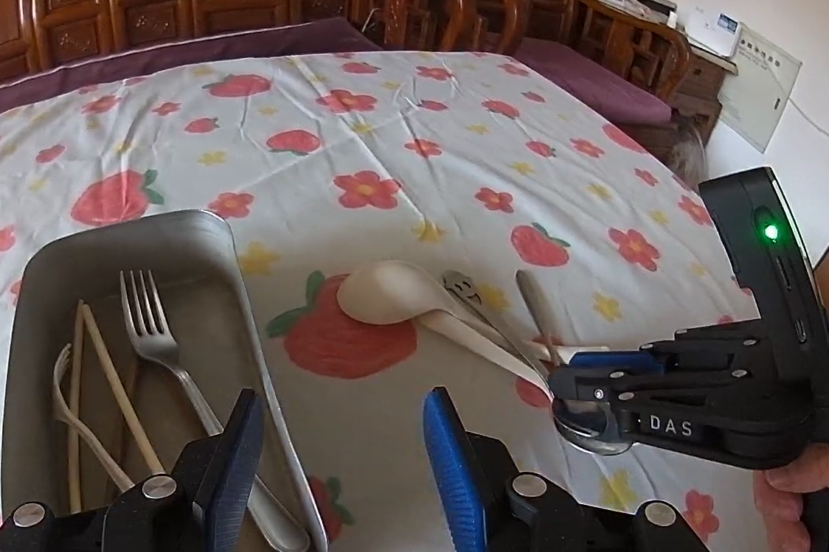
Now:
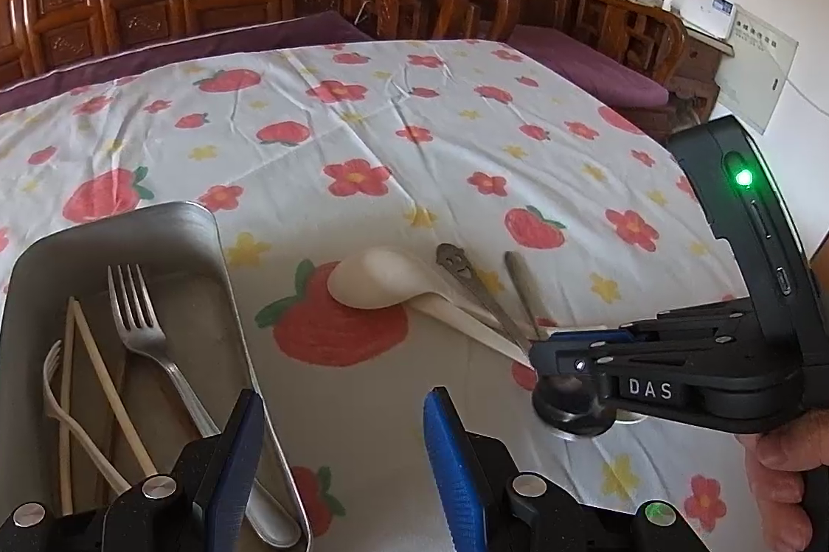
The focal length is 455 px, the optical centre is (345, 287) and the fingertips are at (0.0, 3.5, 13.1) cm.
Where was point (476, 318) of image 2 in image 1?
[483, 335]
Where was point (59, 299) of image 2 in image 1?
[68, 302]
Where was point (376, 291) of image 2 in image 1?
[385, 305]
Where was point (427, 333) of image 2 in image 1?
[435, 348]
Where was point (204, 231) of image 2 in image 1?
[218, 239]
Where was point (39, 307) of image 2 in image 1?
[48, 310]
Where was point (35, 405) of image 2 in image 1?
[44, 410]
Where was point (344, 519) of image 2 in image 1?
[353, 528]
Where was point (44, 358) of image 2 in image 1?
[54, 361]
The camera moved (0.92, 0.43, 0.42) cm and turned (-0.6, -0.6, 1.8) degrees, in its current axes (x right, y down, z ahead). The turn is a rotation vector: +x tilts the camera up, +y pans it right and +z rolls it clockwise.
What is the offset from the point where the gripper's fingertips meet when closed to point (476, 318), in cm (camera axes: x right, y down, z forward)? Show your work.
Same point in image 1: (483, 335)
Lens distortion: too large to triangulate
Depth by eye ≈ 26.0 cm
Right of the camera ≈ 7.7 cm
Down from the camera ≈ 1.8 cm
Offset = (right, down, depth) - fingertips = (7.7, 1.8, 26.0) - (0.0, 3.5, 13.1) = (7.7, -1.7, 12.9) cm
Would closing now pinch that exact spot? no
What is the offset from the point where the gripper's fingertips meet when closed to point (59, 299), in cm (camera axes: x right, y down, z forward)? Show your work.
Same point in image 1: (68, 302)
Lens distortion: too large to triangulate
Depth by eye ≈ 24.0 cm
Right of the camera ≈ -17.6 cm
Down from the camera ≈ 0.8 cm
Offset = (right, down, depth) - fingertips = (-17.6, 0.8, 24.0) - (0.0, 3.5, 13.1) = (-17.6, -2.7, 10.9) cm
Would closing now pinch that exact spot? no
